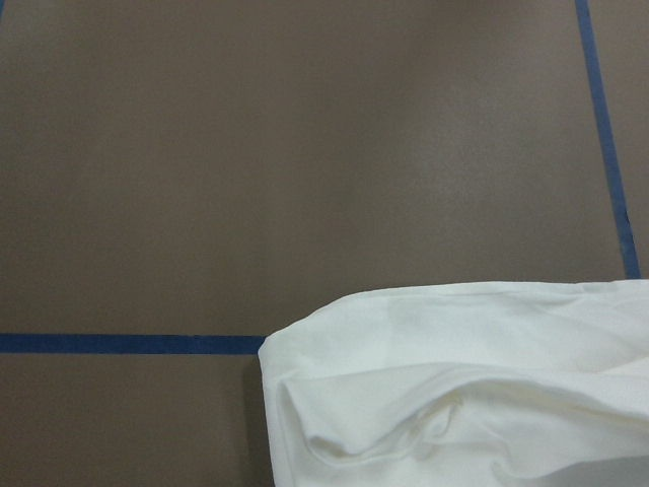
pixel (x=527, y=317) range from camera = 26.2 centimetres
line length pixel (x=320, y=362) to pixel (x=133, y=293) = 10.9 centimetres
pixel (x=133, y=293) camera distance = 25.6 centimetres
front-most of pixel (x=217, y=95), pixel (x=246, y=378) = pixel (x=246, y=378)
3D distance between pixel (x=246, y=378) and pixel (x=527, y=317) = 15.8 centimetres
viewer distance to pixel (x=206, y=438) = 23.9 centimetres
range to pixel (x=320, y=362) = 23.8 centimetres
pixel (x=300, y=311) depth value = 26.1 centimetres
